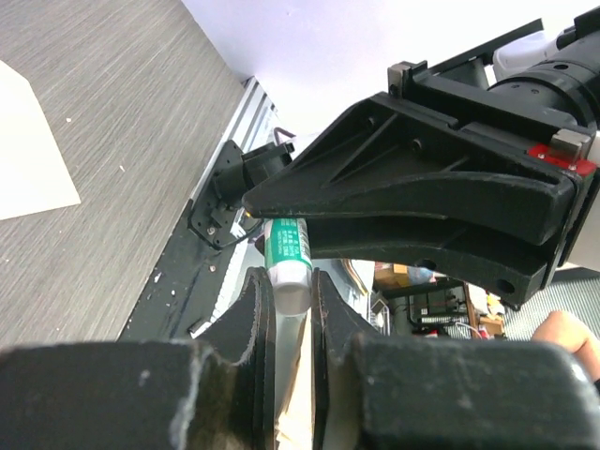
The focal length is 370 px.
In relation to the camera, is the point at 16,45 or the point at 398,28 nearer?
the point at 16,45

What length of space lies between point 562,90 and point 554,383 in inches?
6.67

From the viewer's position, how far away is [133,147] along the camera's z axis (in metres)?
0.46

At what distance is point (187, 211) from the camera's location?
510 millimetres

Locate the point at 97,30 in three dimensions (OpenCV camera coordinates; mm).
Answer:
(-254, -246, 456)

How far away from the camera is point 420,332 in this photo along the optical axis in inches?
156.25

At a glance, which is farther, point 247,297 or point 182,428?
point 247,297

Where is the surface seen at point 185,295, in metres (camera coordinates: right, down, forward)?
(-0.148, 0.088, 0.469)

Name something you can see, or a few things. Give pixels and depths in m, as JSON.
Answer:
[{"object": "white cap", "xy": [290, 292], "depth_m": 0.133}]

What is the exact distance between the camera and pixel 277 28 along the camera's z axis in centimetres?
67.5

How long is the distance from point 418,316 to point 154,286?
154.36 inches

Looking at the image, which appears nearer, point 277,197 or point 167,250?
point 277,197

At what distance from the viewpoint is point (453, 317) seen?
12.344 ft

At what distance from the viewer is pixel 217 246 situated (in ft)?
1.75

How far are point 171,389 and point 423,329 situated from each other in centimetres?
427.5

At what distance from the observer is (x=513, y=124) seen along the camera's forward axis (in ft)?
0.44

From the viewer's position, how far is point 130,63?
1.604 ft

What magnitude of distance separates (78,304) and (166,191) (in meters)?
0.18
